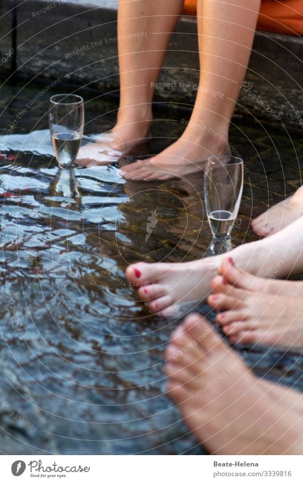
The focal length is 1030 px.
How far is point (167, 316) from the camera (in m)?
1.63
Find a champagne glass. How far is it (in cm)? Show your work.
Location: (223, 193)
Edges: (220, 239), (225, 155)
Span in the image = sqrt((225 - 220)^2 + (239 - 155)^2) = 84 px
Real span: about 14.5 cm
Distance from the camera = focal length * real span / span in the image = 1030 * 14.5 / 84 = 177.8 cm
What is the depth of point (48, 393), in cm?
149.8
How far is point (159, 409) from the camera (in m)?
1.48
